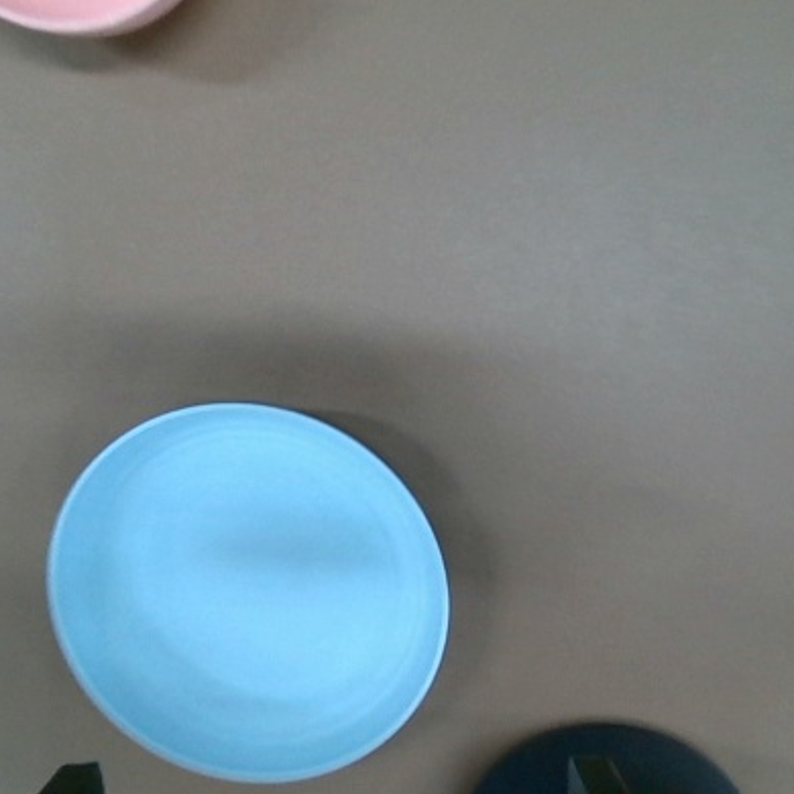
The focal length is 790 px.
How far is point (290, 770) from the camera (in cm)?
40.6
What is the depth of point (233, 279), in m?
0.38
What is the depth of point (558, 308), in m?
0.37
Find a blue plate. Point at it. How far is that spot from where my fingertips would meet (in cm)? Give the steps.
Where the fingertips would meet: pixel (338, 774), depth: about 16.4 cm
Blue plate: pixel (251, 587), depth: about 41.0 cm
Forward = object depth - fingertip depth = 41.0 - 16.4 = 24.6 cm
Right of the fingertips: about -6.1 cm
Down from the fingertips: about -0.8 cm
Straight-line distance = sqrt(forward^2 + right^2 + down^2) = sqrt(24.6^2 + (-6.1)^2 + (-0.8)^2) = 25.4 cm
